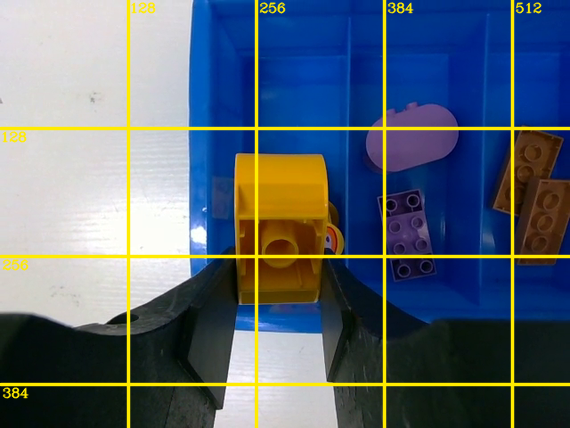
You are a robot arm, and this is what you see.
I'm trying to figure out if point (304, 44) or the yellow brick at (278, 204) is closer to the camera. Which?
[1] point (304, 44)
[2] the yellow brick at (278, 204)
2
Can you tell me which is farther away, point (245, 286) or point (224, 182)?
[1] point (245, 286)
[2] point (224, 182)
2
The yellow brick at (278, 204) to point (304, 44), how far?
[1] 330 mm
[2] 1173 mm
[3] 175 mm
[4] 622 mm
3
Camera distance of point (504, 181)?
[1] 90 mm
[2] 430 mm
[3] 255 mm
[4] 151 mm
3
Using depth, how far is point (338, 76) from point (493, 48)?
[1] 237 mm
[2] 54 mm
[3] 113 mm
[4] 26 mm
3
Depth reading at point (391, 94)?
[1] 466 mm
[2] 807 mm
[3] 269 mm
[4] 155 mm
3
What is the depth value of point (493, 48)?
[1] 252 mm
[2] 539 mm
1
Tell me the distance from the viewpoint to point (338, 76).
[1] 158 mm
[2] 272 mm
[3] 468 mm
2
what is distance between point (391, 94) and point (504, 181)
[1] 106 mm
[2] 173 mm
1
